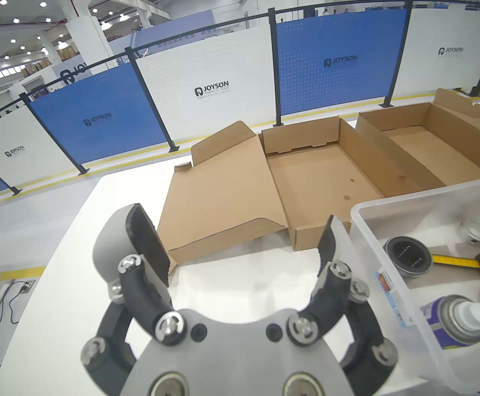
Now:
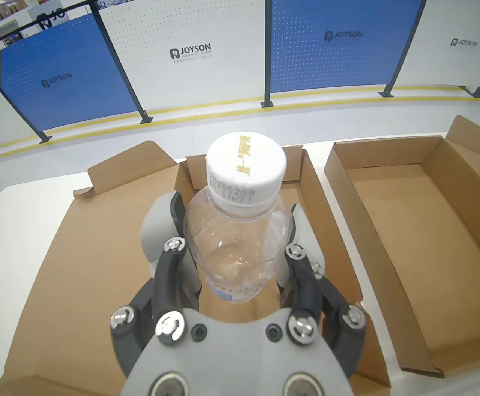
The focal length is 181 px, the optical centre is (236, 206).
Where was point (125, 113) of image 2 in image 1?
[155, 145]
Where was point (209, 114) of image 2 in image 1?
hidden
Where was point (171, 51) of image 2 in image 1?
[196, 89]
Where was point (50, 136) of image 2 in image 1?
[88, 168]
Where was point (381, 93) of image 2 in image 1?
[381, 104]
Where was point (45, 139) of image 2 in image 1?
[83, 171]
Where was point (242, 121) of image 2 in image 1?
hidden
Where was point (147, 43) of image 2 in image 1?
[176, 85]
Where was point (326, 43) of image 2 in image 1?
[325, 69]
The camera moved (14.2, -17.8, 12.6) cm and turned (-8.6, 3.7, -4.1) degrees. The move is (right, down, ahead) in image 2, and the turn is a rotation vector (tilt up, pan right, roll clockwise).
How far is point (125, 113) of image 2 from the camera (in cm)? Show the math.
Match in image 1: (155, 145)
Lens distortion: too large to triangulate
Depth by eye ~ 213.6 cm
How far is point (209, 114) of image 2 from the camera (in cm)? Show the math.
Match in image 1: hidden, so can't triangulate
Depth by eye ~ 209.5 cm
